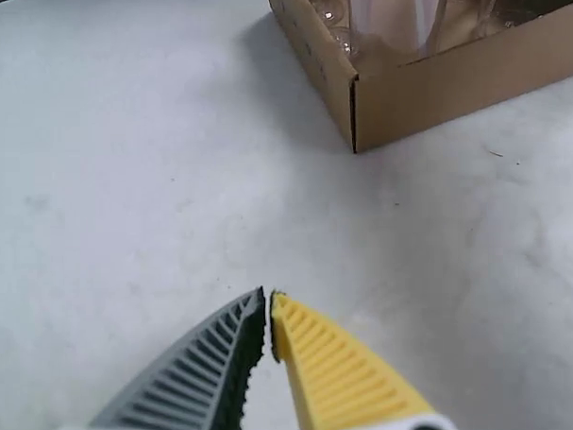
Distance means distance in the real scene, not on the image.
The spot at pixel (351, 89) and the spot at pixel (328, 40) sit about 0.03 m from each other.
The spot at pixel (463, 17) appears at a camera distance of 0.28 m.
The distance between the lens and the spot at pixel (162, 303) is 0.20 m.
The Euclidean distance from the spot at pixel (508, 277) to the spot at pixel (106, 87) measures 0.28 m.
The spot at pixel (328, 40) has a depth from the camera of 0.20 m.
